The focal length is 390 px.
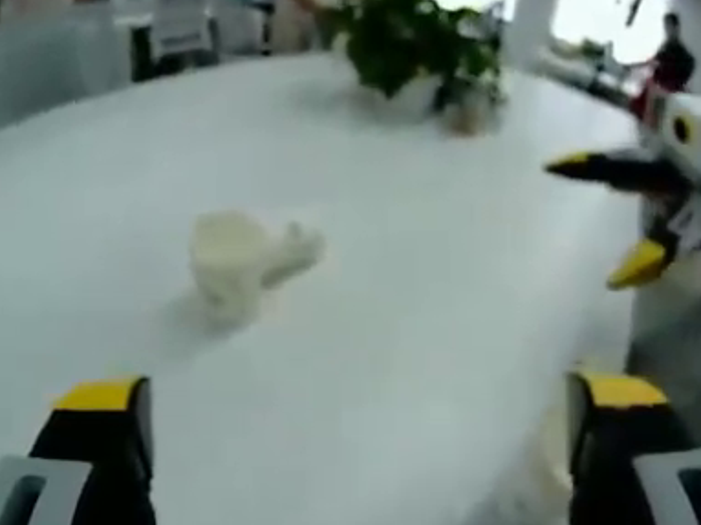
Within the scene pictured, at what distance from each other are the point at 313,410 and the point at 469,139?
680 mm

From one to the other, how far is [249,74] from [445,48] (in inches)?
23.67

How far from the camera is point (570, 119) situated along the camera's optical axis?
1.097 metres

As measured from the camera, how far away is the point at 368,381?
0.326 meters

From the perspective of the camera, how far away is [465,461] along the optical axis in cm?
27.2

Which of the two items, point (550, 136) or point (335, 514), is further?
point (550, 136)

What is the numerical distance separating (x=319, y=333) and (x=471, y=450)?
0.172m

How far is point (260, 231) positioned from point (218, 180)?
0.813 feet

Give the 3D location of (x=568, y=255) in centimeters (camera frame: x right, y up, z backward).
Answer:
(31.0, 0.3, -49.5)

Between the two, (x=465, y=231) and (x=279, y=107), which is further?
(x=279, y=107)

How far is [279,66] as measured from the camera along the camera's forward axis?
43.82 inches

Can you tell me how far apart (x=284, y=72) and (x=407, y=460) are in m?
1.096

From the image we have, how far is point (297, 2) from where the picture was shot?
1225mm

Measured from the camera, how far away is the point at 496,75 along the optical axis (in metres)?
0.750

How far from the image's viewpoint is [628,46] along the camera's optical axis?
3.162 meters

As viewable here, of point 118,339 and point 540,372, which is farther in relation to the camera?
point 540,372

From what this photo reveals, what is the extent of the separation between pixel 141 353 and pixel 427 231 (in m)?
0.369

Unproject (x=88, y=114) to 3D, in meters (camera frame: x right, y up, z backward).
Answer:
(-0.611, 0.323, -0.705)

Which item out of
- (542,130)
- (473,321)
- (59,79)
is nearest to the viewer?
(473,321)

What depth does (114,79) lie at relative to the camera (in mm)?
816

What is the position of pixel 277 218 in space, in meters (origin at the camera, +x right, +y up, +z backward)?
(-0.093, 0.055, -0.488)

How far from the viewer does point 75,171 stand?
1.698ft

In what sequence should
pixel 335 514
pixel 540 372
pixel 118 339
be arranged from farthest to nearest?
1. pixel 540 372
2. pixel 118 339
3. pixel 335 514
